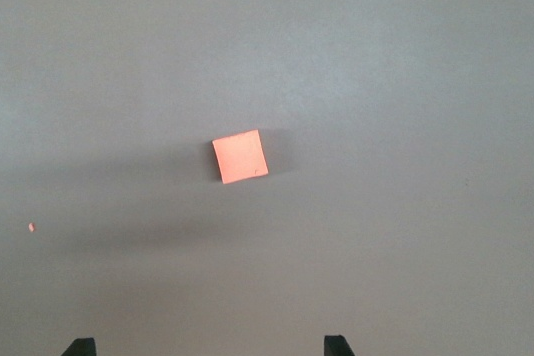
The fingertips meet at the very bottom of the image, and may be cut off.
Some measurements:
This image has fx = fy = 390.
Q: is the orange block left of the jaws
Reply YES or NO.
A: NO.
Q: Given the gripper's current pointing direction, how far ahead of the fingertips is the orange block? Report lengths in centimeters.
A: 36.6 centimeters.
